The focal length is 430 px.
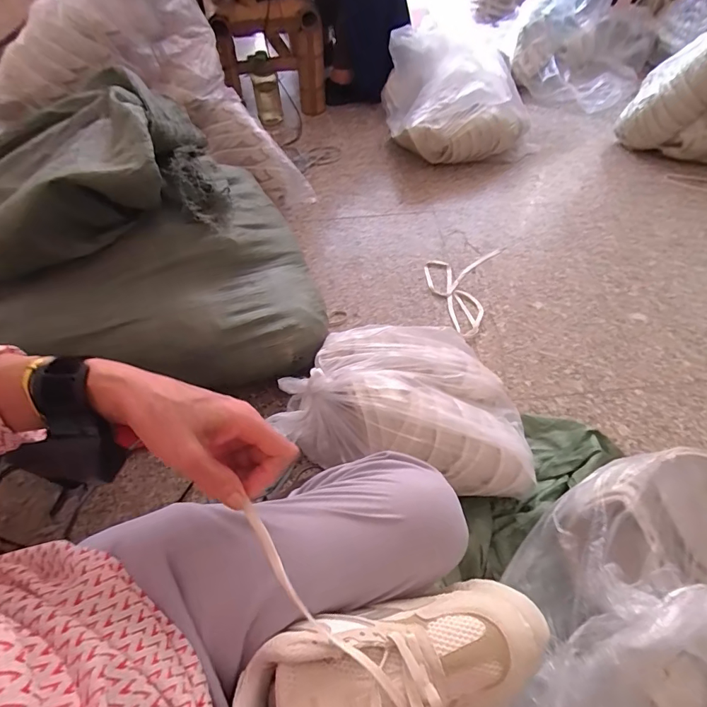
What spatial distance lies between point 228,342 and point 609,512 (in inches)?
25.17

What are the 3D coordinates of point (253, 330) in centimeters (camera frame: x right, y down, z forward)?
(-17.3, -4.0, 74.2)

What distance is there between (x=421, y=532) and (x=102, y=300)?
57.5cm

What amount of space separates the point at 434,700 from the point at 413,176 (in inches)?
51.39

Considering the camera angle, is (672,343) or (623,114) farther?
(623,114)

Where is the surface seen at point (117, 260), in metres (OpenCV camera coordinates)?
(-0.371, -0.146, 0.676)

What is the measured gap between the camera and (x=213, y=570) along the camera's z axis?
333mm

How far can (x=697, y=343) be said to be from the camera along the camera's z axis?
3.176ft

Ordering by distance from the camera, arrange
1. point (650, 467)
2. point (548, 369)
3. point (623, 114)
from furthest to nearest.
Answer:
point (623, 114), point (548, 369), point (650, 467)

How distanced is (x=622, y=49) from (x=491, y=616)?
217.0 centimetres

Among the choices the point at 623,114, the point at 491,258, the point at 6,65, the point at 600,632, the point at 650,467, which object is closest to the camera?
the point at 600,632

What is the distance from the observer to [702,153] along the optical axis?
4.213 feet

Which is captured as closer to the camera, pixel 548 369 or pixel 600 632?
pixel 600 632

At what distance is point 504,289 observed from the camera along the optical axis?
1.072m

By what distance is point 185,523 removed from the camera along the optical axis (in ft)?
1.209

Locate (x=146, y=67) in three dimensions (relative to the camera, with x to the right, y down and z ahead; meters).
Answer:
(-0.414, -0.572, 0.860)

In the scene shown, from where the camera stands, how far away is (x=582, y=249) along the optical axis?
3.778ft

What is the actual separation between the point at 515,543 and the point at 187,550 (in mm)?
555

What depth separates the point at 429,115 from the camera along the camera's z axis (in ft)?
4.078

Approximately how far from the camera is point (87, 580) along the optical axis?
315 millimetres

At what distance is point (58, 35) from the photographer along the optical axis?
27.02 inches

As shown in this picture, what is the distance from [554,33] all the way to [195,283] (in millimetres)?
1718

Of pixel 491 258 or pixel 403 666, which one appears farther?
pixel 491 258
